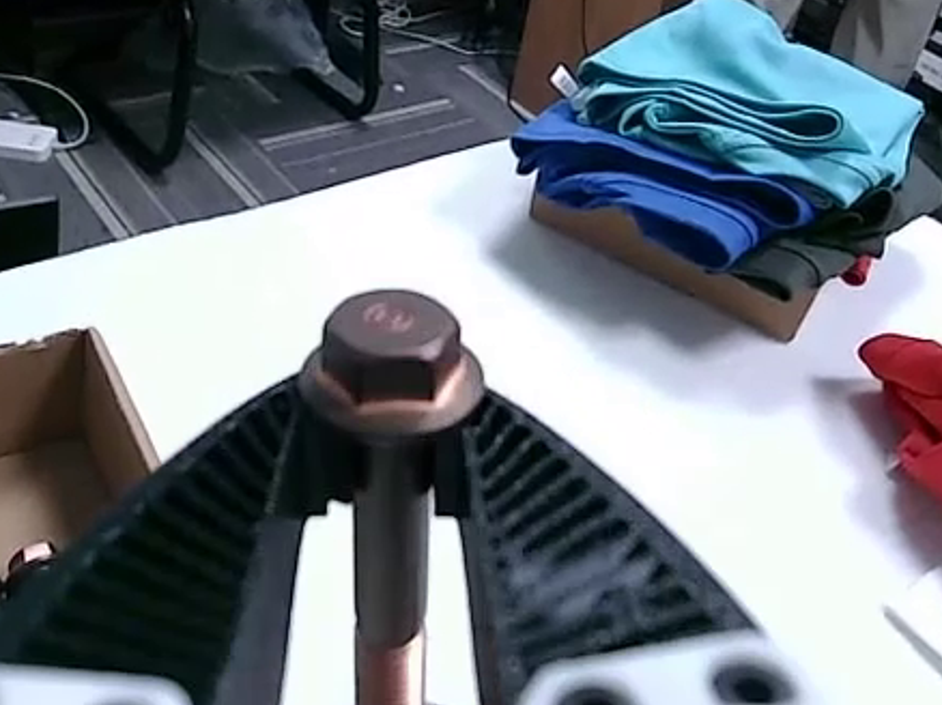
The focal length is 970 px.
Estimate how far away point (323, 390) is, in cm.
11.8
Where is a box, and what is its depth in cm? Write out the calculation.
Position in the image: (605, 231)
Opposite edges: (532, 206), (803, 318)
Size in the image = sqrt((803 - 532)**2 + (318 - 206)**2) = 293 px
True size ~ 13.6 cm
Depth = focal length * true size / size in the image = 970 * 13.6 / 293 = 45.0 cm
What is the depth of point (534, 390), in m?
0.402
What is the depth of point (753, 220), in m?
0.417
